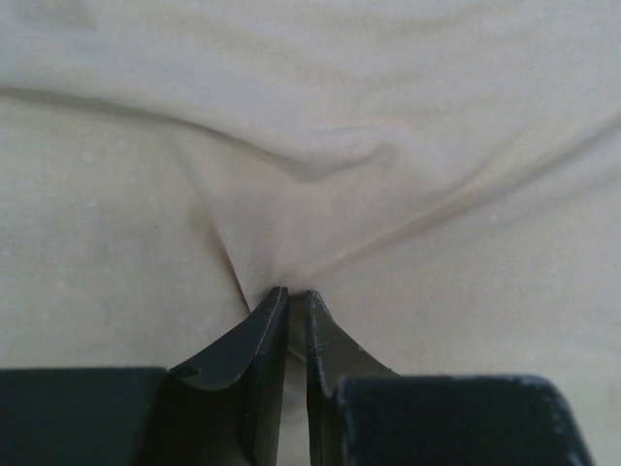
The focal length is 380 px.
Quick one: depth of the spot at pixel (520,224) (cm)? 17.0cm
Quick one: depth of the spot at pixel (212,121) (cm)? 14.2cm
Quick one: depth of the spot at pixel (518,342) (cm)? 17.2cm
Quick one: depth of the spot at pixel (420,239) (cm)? 16.5cm
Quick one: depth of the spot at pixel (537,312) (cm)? 17.3cm
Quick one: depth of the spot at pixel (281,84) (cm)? 15.2cm
